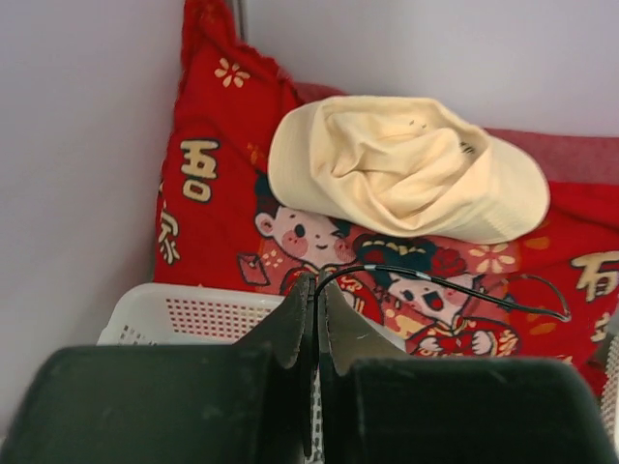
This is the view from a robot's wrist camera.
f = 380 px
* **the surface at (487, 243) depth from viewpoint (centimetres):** 39.0
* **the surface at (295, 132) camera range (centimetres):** 41.5
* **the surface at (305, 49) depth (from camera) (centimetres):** 50.4
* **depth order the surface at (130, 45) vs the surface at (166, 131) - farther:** surface at (166, 131)
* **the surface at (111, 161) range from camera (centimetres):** 42.4
